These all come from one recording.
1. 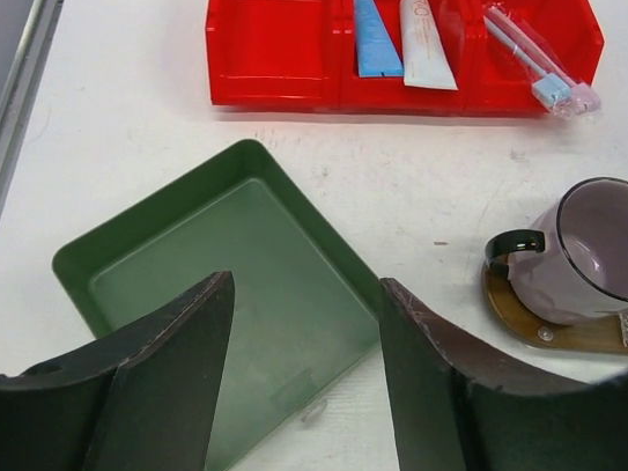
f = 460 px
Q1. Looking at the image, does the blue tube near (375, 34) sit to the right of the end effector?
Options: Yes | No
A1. Yes

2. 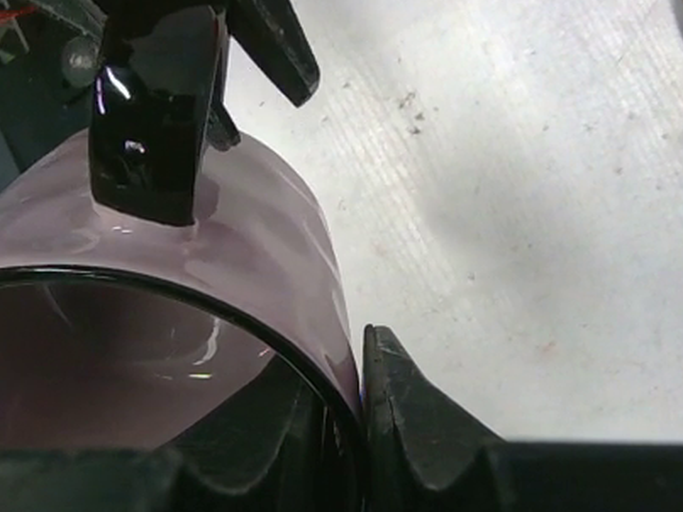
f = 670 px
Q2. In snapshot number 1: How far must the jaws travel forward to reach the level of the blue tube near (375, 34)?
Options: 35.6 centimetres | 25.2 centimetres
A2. 35.6 centimetres

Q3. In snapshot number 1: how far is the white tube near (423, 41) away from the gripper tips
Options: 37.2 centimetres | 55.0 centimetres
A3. 37.2 centimetres

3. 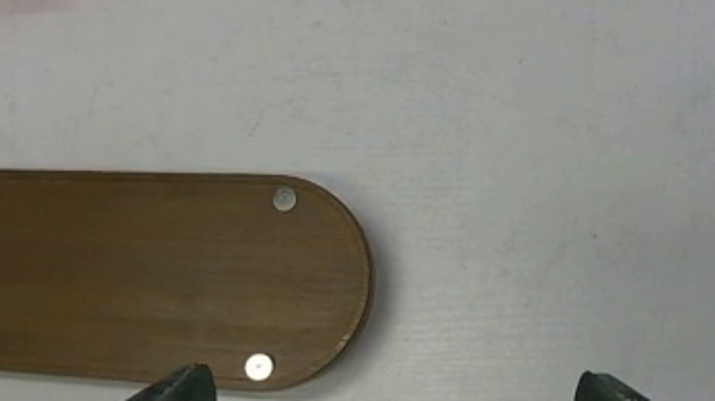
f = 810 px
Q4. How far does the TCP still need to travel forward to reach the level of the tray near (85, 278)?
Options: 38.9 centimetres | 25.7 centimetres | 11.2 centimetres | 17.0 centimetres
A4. 17.0 centimetres

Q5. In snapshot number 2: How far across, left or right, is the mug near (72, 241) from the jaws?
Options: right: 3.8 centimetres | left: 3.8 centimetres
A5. left: 3.8 centimetres

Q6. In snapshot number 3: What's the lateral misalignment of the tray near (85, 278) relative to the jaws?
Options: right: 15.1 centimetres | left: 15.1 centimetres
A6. left: 15.1 centimetres

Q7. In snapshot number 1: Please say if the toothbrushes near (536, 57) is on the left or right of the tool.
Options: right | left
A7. right

